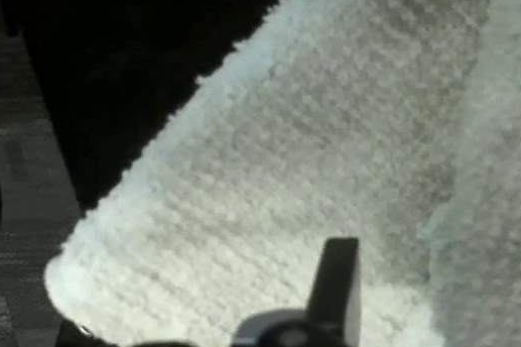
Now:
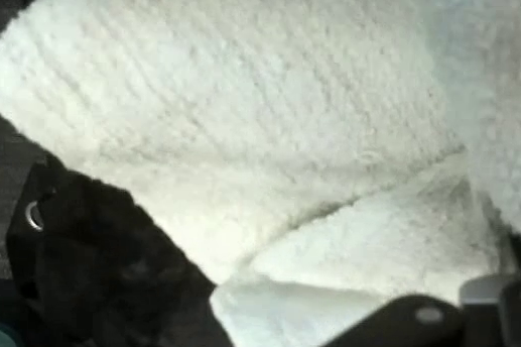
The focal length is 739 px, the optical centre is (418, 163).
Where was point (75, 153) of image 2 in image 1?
out of view
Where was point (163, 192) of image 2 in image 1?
out of view
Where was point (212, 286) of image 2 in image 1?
out of view
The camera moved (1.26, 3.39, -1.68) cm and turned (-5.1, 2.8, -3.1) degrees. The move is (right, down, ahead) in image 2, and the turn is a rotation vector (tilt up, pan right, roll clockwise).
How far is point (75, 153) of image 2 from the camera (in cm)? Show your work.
In image 1: out of view, so can't triangulate
Depth ≈ 16.8 cm
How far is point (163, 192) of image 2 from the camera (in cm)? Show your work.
In image 1: out of view, so can't triangulate
Depth ≈ 18.0 cm
